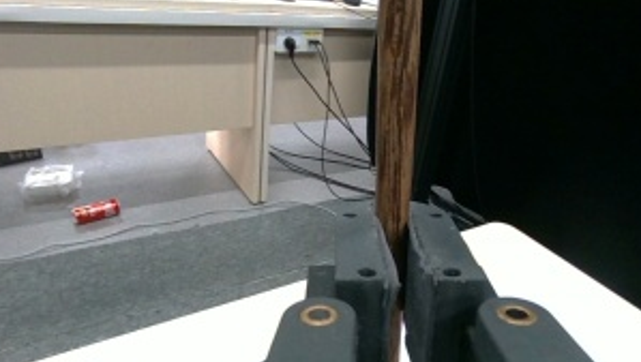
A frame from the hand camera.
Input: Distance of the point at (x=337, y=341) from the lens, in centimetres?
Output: about 6.3 centimetres
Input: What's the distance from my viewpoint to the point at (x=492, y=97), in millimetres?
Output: about 1394 millimetres
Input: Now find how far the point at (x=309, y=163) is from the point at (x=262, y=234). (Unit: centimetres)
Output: about 63.6 centimetres
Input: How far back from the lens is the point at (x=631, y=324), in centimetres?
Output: about 44.9 centimetres
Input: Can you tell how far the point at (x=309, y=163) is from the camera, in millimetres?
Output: about 2247 millimetres
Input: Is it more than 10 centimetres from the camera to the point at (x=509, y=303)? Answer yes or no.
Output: no
